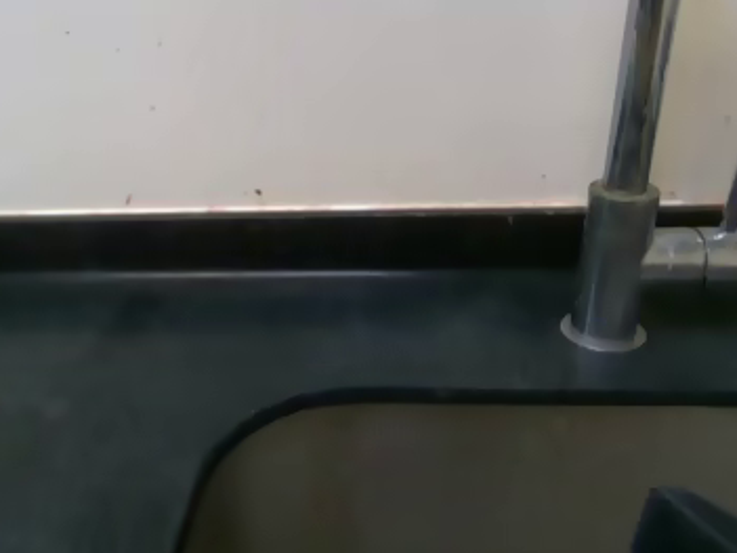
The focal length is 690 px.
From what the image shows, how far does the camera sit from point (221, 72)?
1.521 feet

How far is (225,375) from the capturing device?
0.404 meters

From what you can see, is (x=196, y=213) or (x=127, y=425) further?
(x=196, y=213)

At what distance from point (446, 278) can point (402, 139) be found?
10.4 centimetres

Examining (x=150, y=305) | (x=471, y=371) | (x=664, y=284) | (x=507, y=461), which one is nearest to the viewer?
(x=507, y=461)

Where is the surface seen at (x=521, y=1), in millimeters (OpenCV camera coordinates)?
(96, -175, 445)

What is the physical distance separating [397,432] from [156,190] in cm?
26.1

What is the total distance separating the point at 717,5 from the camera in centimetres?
45.8

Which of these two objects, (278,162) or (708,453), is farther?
(278,162)

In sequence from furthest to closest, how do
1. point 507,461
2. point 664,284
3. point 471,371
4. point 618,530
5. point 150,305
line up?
point 150,305
point 664,284
point 471,371
point 507,461
point 618,530

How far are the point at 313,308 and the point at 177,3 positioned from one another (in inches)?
8.79

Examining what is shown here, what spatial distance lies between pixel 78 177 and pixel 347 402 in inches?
10.93

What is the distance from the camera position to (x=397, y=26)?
451 millimetres

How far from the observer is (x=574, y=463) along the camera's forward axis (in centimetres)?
37.9

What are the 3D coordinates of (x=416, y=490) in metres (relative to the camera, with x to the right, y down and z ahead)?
(0.024, 0.111, 0.363)

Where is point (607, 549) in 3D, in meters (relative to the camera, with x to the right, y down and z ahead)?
(0.113, 0.130, 0.342)

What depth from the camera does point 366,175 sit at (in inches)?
19.60

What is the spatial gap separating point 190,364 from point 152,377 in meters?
0.024

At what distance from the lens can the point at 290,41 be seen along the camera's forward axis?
0.455 meters

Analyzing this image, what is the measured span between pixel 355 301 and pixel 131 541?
228mm

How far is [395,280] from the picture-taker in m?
0.502

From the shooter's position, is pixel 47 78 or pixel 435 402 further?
pixel 47 78

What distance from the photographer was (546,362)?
411 millimetres
